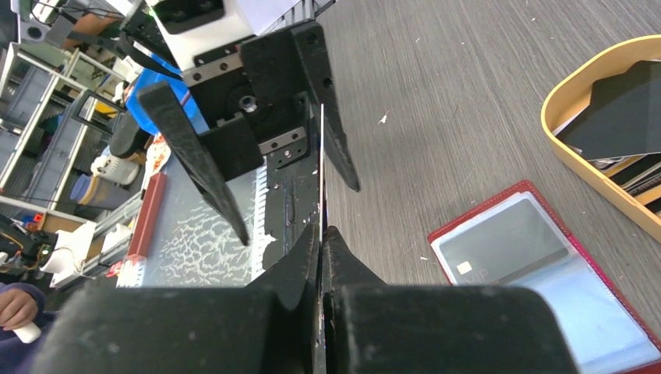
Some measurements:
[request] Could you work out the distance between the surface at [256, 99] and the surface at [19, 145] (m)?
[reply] 4.042 m
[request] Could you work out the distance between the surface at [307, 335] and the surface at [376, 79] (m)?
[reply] 0.457 m
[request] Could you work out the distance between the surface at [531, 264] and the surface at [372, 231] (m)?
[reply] 0.162 m
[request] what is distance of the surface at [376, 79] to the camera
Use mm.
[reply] 474 mm
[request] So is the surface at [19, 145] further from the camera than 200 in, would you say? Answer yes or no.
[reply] No
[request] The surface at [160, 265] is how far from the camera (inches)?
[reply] 25.7 in
